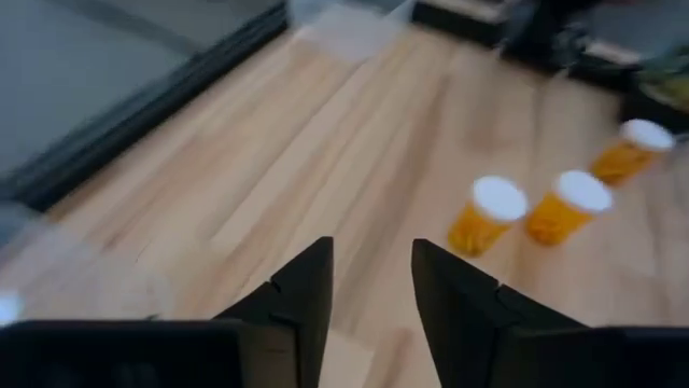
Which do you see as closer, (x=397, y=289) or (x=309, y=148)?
(x=397, y=289)

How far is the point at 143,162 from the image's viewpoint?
0.335 meters

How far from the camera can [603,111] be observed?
0.512m

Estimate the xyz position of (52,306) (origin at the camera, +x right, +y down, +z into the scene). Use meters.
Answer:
(-0.209, 0.078, 0.245)

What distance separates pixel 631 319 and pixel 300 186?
12.63 inches

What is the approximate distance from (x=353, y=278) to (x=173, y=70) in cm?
33.0

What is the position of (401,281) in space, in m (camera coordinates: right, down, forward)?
(0.046, 0.072, 0.296)

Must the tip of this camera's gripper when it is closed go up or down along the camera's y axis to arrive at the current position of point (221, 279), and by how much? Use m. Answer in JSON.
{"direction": "down", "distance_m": 0.046}

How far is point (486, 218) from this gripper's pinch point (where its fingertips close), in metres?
0.197

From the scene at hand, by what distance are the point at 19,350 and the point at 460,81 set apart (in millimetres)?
546

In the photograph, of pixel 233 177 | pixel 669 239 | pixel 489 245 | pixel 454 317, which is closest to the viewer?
pixel 454 317

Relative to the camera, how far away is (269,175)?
0.348 m

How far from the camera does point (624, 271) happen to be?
33.5 cm

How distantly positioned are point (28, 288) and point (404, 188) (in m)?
0.320

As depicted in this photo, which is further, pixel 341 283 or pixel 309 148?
pixel 309 148

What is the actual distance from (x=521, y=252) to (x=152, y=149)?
377mm

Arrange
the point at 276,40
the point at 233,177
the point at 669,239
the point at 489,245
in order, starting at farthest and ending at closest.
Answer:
1. the point at 276,40
2. the point at 669,239
3. the point at 233,177
4. the point at 489,245

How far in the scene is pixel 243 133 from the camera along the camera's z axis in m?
0.379

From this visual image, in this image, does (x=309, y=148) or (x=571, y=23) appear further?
(x=571, y=23)

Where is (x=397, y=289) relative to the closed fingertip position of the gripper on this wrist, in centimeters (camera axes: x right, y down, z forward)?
(3.2, 5.8, 18.1)

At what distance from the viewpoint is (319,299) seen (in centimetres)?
7.9

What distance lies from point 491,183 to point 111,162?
1.142ft

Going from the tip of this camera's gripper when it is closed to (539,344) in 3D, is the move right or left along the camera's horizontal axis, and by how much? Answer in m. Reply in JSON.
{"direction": "right", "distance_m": 0.017}

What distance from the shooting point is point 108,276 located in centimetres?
26.2

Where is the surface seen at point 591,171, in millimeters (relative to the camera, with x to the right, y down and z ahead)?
(298, -30, 421)

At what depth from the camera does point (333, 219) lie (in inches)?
12.79

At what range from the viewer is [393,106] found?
448 millimetres
